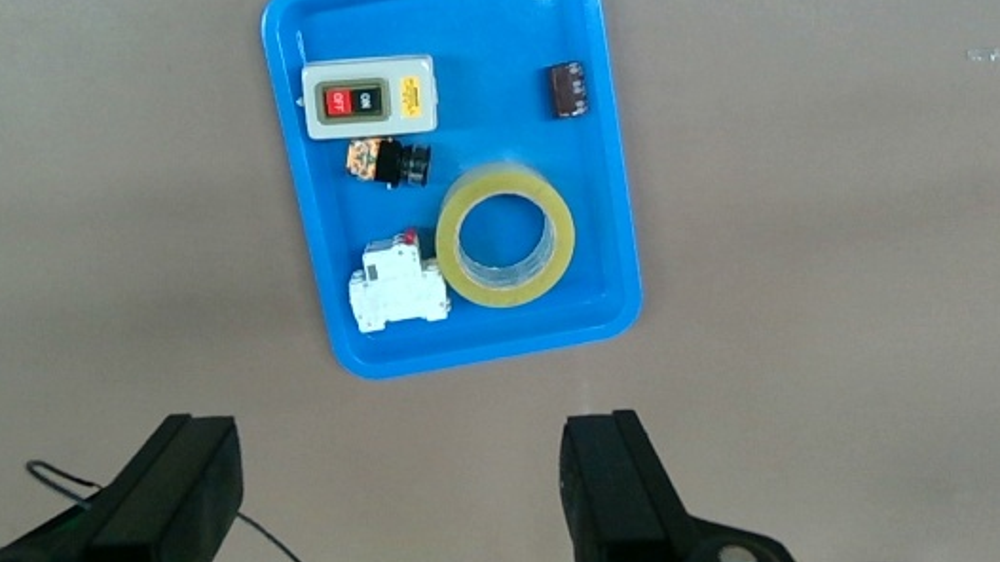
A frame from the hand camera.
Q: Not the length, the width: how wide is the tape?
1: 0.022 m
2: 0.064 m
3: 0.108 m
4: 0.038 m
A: 3: 0.108 m
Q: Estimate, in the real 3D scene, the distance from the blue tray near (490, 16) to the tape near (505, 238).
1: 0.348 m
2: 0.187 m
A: 2: 0.187 m
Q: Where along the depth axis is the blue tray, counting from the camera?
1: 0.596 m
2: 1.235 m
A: 1: 0.596 m
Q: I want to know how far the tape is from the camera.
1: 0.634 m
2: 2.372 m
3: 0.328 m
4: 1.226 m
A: 1: 0.634 m
